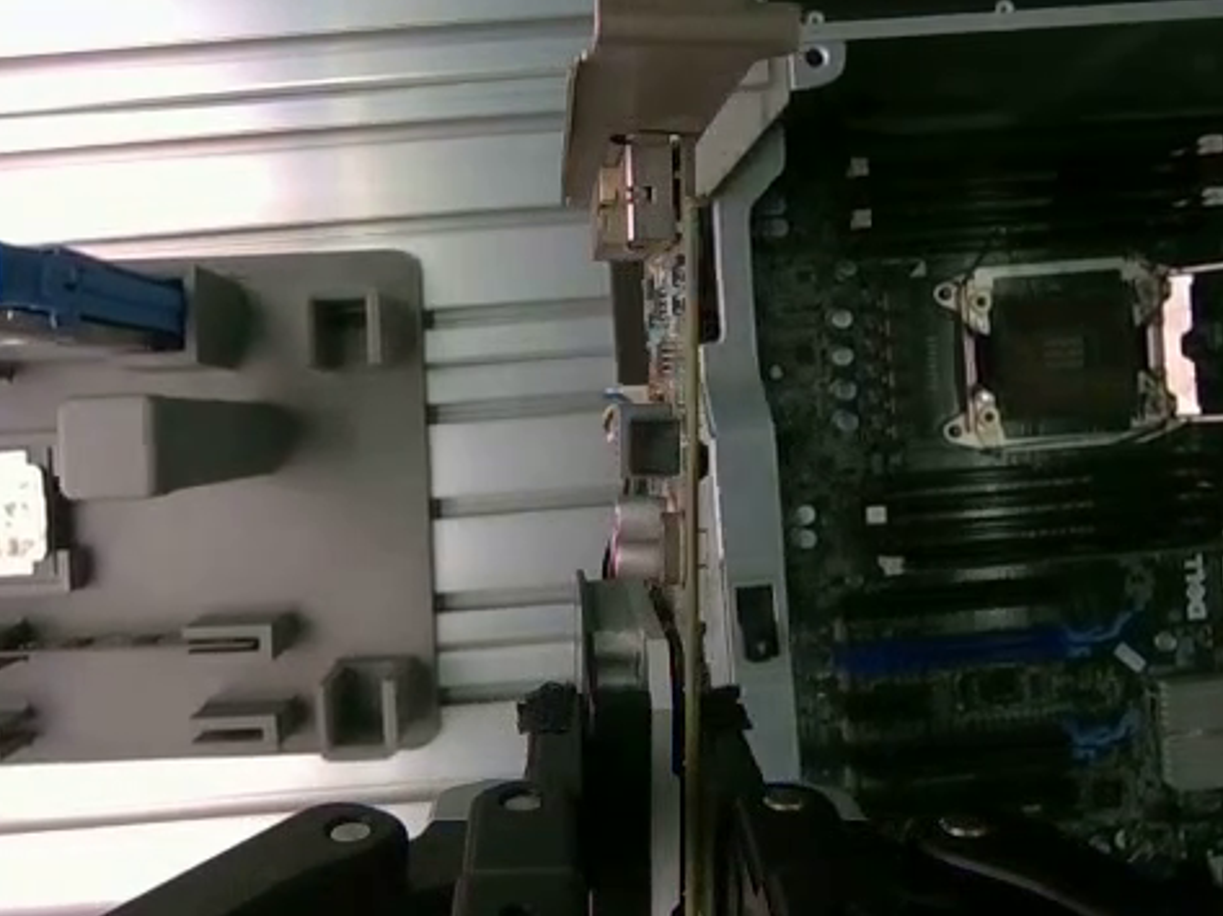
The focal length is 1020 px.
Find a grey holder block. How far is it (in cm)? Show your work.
Position in the image: (122, 443)
Opposite edges: (177, 399), (177, 490)
Apparent size = 490 - 399 = 91 px
True size ≈ 2.7 cm
Depth = focal length × true size / apparent size = 1020 × 2.7 / 91 = 30.3 cm
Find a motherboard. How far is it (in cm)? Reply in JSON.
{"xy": [1082, 379], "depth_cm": 41.2}
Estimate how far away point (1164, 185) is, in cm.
41.1
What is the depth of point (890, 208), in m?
0.408
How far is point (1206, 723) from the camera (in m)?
0.409
